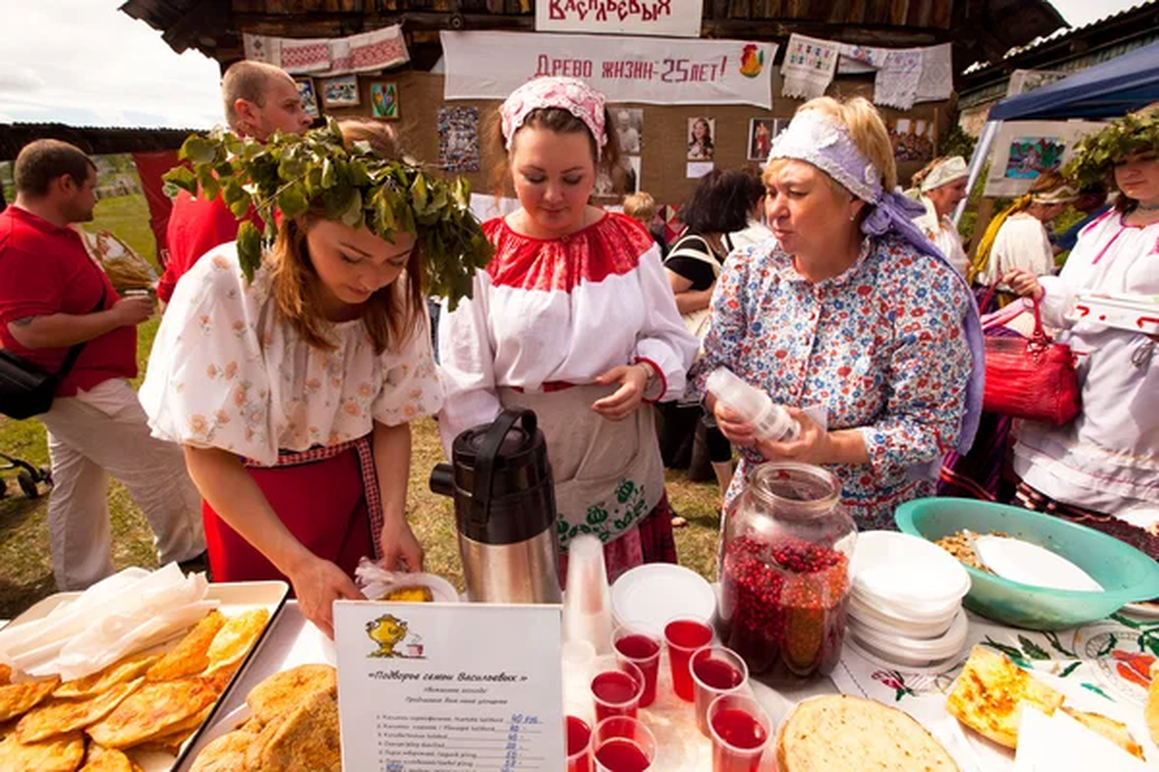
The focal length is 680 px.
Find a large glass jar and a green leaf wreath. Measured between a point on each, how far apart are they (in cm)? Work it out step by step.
Large glass jar: at (787, 570), depth ≈ 81.0 cm
Green leaf wreath: at (342, 195), depth ≈ 84.6 cm
Offset across the image ≈ 70.9 cm
Depth offset = 84.6 − 81.0 = 3.6 cm
Total distance = √(offset across the image² + depth offset²) = √(70.9² + 3.6²) = 71.0 cm
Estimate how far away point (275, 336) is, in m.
0.98
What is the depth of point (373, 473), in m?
1.25
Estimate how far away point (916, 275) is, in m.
1.12
